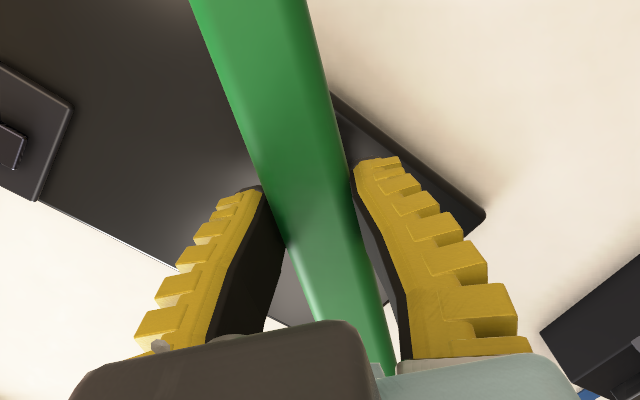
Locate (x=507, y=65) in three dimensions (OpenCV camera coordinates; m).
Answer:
(0.122, -0.088, 0.232)

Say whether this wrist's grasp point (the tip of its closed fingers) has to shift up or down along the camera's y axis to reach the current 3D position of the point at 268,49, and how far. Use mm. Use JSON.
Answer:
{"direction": "up", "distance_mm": 47}

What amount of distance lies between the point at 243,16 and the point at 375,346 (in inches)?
5.77

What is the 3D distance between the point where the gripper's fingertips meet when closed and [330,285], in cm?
3.3

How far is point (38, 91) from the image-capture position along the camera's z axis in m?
0.22

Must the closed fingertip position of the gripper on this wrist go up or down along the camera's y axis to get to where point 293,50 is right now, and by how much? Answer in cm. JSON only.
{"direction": "up", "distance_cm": 4.7}

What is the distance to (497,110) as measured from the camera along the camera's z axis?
0.809 ft

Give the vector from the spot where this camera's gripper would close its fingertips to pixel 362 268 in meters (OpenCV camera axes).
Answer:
(0.019, 0.024, 0.003)

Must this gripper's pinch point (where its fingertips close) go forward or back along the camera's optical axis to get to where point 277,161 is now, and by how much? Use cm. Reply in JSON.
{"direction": "back", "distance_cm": 2.1}

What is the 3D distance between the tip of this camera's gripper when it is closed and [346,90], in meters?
0.13

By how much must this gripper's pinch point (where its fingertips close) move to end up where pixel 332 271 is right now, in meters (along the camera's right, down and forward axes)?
(0.007, 0.026, 0.003)

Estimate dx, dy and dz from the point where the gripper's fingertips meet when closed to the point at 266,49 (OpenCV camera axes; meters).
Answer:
(-0.014, -0.047, -0.039)

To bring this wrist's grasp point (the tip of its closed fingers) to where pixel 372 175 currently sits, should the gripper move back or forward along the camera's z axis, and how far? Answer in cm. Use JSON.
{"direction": "back", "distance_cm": 2.0}

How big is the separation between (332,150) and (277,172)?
2.0cm

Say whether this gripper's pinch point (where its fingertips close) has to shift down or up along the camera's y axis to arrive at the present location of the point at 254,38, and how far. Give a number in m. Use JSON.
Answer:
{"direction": "up", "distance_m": 0.050}

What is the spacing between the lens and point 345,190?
12.9 cm

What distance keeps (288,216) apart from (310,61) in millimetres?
55

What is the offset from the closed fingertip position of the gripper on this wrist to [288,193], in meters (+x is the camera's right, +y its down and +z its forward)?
(-0.009, -0.006, -0.015)

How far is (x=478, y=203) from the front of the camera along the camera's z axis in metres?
0.28

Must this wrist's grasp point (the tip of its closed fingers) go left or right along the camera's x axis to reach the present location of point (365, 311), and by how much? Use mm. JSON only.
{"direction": "right", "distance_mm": 22}
